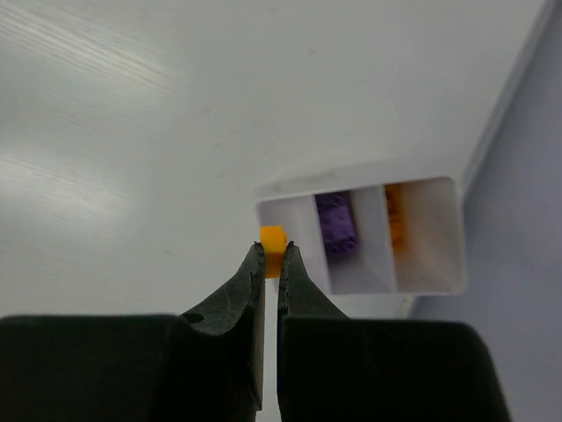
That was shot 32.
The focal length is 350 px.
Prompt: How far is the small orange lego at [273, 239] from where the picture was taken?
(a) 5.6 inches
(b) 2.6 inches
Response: a

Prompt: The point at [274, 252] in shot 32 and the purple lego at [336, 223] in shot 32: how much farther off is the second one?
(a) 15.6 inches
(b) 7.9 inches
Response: b

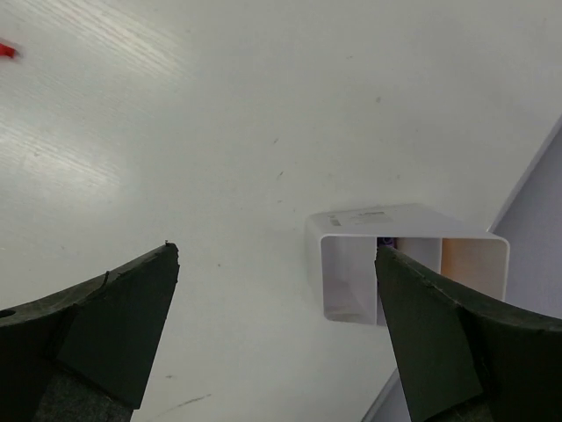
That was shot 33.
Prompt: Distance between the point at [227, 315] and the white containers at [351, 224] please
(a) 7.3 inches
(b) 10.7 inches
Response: a

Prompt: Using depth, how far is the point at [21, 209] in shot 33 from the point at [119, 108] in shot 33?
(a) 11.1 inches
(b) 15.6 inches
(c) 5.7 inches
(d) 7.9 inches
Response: c

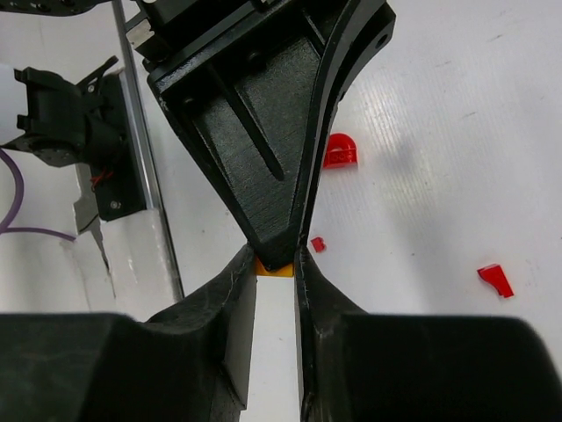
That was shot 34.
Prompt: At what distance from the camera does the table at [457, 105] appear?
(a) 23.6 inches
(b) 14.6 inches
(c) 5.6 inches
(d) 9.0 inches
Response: b

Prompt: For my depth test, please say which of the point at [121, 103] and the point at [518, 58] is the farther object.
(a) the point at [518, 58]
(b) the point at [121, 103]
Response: b

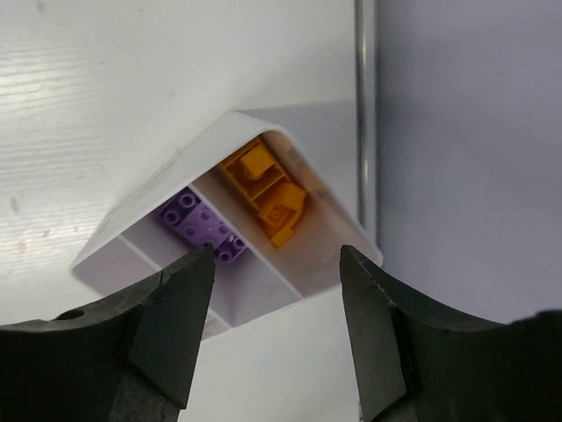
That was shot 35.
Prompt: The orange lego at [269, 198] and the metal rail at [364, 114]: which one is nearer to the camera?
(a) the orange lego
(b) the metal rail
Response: a

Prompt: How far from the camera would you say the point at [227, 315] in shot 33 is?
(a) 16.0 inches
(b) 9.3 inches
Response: a

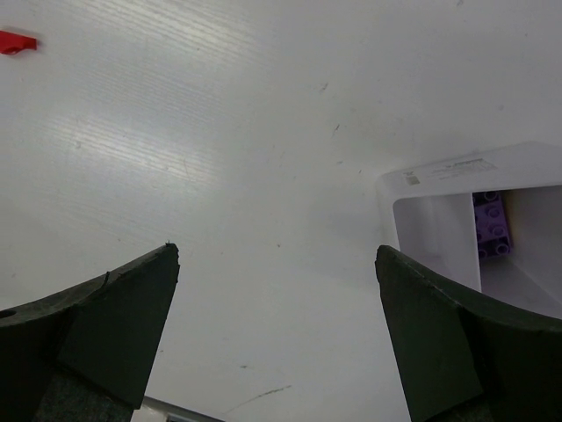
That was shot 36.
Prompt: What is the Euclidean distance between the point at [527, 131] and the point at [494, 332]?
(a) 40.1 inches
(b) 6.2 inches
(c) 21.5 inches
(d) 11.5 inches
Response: d

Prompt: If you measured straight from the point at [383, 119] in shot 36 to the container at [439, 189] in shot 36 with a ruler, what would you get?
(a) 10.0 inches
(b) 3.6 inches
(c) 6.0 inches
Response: b

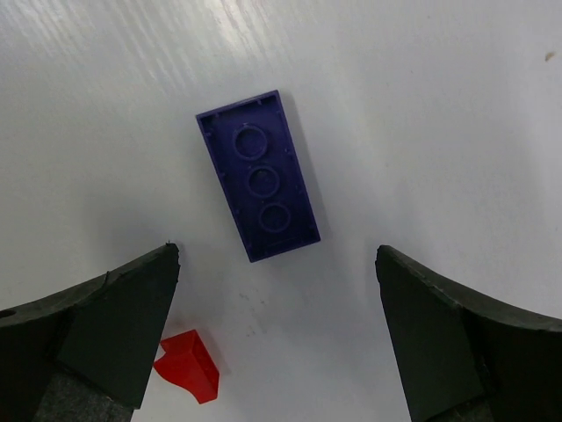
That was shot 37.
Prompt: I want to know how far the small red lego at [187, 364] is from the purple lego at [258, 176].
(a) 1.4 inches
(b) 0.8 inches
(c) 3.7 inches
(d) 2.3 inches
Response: c

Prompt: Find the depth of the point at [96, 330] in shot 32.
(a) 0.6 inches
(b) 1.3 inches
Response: b

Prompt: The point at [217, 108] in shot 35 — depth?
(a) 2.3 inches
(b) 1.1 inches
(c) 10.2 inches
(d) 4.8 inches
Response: c

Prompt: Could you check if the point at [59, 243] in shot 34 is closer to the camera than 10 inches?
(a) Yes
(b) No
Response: b

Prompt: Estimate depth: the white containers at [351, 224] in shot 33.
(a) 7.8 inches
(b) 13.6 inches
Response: b

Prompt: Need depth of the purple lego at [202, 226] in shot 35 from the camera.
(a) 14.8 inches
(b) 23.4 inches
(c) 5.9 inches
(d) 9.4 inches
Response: d

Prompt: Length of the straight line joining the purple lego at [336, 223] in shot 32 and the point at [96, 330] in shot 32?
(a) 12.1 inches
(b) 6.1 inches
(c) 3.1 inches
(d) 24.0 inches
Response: a

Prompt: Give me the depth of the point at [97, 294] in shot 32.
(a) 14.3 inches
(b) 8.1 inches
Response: a

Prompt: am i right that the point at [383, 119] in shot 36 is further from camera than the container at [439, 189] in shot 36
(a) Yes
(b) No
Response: a

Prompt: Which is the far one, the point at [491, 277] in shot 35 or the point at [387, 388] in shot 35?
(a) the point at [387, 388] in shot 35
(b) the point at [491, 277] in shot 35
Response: b

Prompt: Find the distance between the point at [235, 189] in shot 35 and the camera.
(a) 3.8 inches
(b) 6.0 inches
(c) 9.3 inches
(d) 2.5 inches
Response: c

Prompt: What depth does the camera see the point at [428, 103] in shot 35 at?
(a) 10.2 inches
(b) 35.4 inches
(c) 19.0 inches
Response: a

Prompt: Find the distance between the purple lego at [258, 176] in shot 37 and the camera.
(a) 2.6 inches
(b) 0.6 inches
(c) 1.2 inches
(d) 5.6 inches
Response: d

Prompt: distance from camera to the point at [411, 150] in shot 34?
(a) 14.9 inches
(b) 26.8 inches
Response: a

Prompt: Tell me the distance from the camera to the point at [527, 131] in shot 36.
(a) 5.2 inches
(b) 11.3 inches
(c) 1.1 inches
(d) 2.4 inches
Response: b

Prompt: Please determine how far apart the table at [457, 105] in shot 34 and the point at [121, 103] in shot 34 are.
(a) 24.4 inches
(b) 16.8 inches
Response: b

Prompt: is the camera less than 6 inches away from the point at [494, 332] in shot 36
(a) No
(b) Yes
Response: b

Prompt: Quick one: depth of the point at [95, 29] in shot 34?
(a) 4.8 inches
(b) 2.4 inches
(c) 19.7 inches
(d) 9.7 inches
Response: c

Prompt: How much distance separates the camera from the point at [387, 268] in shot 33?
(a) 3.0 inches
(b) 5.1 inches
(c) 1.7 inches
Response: b

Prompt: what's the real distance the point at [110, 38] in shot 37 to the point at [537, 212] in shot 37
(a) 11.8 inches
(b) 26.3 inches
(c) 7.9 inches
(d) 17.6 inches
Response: c

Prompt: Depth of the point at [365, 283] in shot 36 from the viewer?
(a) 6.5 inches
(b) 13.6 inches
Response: b

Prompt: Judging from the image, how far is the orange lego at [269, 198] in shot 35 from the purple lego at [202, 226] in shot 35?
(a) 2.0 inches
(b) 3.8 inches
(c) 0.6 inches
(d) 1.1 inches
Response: a

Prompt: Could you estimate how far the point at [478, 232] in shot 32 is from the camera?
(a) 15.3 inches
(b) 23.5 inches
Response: a

